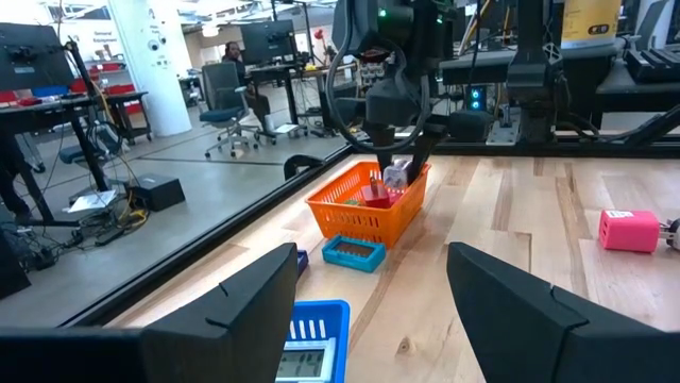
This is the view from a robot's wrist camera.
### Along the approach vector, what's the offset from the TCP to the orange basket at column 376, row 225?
25.1 cm

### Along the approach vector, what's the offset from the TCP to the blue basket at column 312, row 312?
9.9 cm

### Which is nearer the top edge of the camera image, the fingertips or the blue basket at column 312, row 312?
the fingertips

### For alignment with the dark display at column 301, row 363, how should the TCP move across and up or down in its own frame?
left 3.8 cm, down 12.3 cm

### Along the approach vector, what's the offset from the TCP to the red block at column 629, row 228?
19.6 cm

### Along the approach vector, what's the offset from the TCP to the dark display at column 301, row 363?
7.5 cm

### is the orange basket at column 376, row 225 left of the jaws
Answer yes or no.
no

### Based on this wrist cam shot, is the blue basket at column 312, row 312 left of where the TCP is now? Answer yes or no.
yes

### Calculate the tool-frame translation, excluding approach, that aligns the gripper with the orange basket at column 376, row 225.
right 2.6 cm, down 10.6 cm

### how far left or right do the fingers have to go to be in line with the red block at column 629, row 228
right 25.9 cm

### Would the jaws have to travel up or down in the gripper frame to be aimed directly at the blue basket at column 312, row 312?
down

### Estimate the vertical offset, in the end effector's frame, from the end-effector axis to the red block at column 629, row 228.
down 8.4 cm

